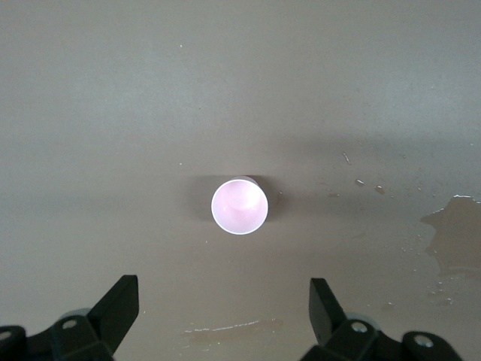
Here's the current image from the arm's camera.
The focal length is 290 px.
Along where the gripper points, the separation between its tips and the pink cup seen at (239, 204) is 0.31 metres.
